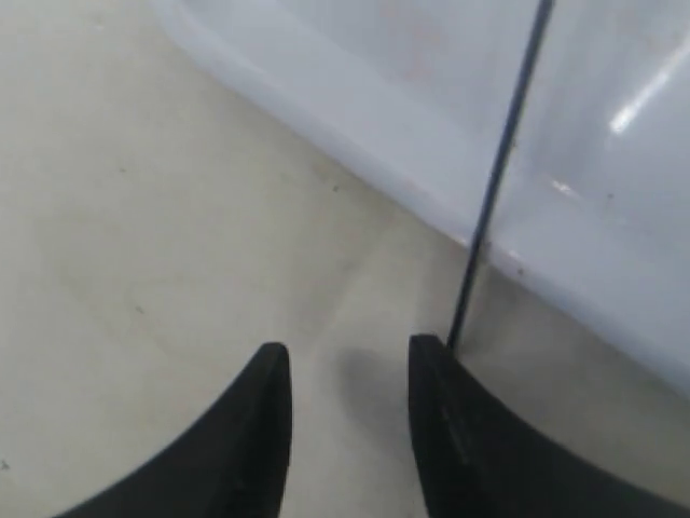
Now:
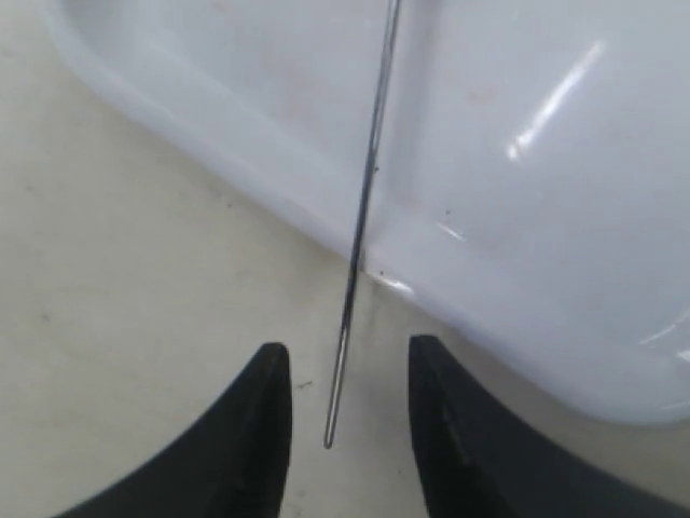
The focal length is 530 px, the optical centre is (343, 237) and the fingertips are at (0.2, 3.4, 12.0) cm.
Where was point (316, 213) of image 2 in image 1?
[436, 197]
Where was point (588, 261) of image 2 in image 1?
out of view
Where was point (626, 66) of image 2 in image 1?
out of view
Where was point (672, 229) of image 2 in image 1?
out of view
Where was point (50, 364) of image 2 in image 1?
[143, 360]
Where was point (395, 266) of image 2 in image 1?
[529, 261]
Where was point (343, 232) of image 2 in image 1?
[466, 219]
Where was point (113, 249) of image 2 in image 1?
[208, 238]
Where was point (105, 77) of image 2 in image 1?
[202, 39]
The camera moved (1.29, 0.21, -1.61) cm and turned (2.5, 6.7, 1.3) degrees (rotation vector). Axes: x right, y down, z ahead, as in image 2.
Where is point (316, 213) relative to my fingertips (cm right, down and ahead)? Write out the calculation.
In image 1: (436, 197)
Lens distortion: small
Corrected for the turn = (436, 197) rotated by (-2.5, -6.7, -1.3) degrees = (372, 219)
Disparity in x = 372 - 316 = 56 px
Pixels from centre = 372 - 343 = 29 px
Depth = (focal length * move right - pixels from centre * move ahead) / disparity = (530 * 1.29 - 29 * (-1.61)) / 56 = (683.7 - (-46.69)) / 56 = 730.39 / 56 = 13.0 cm
Right of the camera = (x - centre x) * depth / focal length = (316 - 343) * 13.0 / 530 = -0.7 cm
Down from the camera = (y - centre y) * depth / focal length = (213 - 237) * 13.0 / 530 = -0.6 cm
From the fingertips = (right, down, depth) - fingertips = (-0.7, -0.6, 13.0) - (0.2, 3.4, 12.0) = (-0.9, -4.0, 1.0) cm
Would closing now pinch that exact spot? no
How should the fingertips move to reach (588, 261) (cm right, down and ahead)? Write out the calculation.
In image 1: out of view, so can't triangulate
Depth ≈ 13.0 cm
Right of the camera = (x - centre x) * depth / focal length = (588 - 343) * 13.0 / 530 = 6.0 cm
Down from the camera = (y - centre y) * depth / focal length = (261 - 237) * 13.0 / 530 = 0.6 cm
From the fingertips = (right, down, depth) - fingertips = (6.0, 0.6, 13.0) - (0.2, 3.4, 12.0) = (5.8, -2.8, 1.0) cm
Would closing now pinch that exact spot? no
